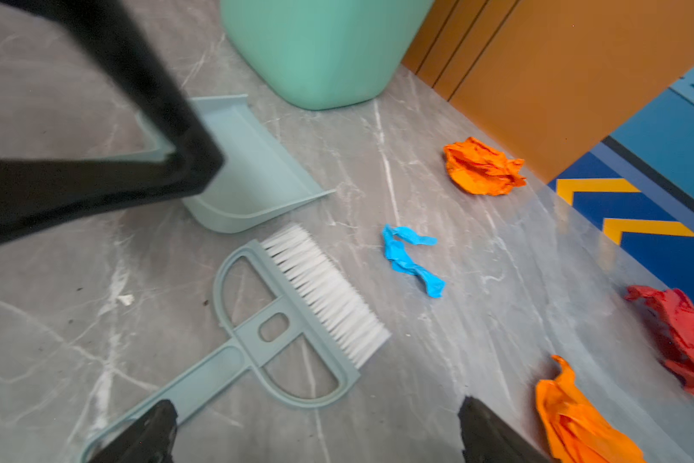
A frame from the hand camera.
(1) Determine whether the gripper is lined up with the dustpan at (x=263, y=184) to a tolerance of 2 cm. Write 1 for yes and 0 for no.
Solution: 0
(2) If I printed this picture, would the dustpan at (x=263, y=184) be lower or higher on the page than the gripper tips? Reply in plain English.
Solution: In the picture, the dustpan at (x=263, y=184) appears higher than the gripper tips.
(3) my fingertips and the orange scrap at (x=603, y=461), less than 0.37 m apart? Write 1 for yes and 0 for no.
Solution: 1
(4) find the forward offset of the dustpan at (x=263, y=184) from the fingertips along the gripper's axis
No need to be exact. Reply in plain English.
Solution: Along the tool axis, the dustpan at (x=263, y=184) sits beyond the tool tip by 18 cm.
